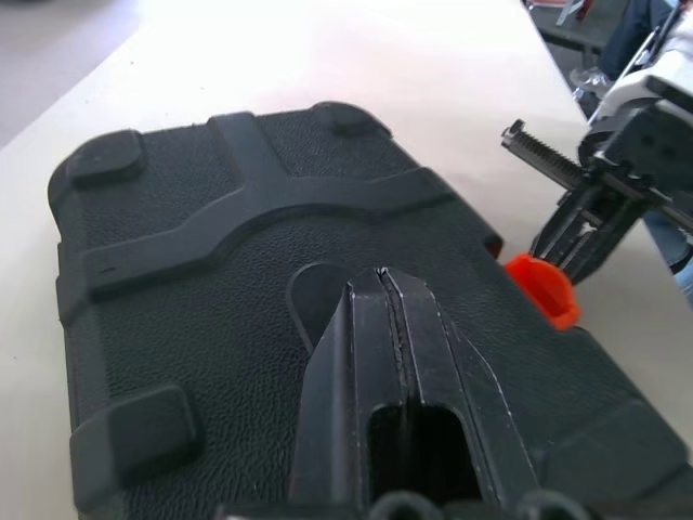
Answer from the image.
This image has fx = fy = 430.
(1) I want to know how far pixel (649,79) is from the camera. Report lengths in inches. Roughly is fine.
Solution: The depth is 7 in.
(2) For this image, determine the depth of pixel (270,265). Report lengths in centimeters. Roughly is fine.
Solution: 12 cm from the camera.
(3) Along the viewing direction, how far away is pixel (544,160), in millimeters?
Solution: That's 205 mm.
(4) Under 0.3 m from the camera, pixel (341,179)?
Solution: Yep
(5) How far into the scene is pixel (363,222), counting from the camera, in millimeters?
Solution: It's about 140 mm away.
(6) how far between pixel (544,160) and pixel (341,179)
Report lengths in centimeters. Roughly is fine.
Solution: I get 11 cm.
